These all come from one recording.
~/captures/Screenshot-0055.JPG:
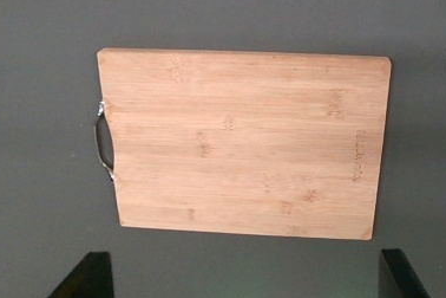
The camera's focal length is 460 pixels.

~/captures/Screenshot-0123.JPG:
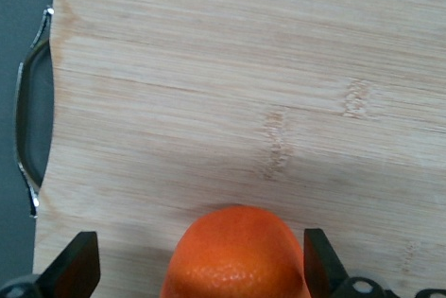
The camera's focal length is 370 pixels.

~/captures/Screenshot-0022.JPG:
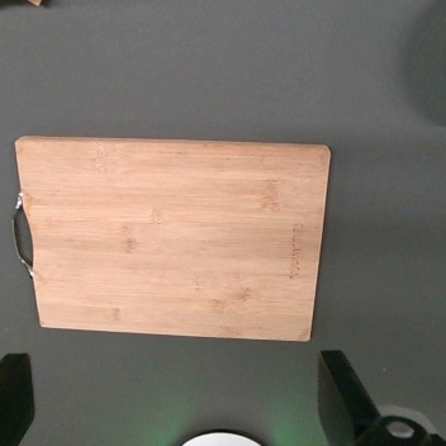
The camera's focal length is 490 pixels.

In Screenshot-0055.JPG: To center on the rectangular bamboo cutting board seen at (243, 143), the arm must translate left.
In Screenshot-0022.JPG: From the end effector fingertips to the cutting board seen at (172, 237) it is 38.5 centimeters.
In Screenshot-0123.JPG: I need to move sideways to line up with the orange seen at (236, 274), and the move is 1.5 centimeters to the right.
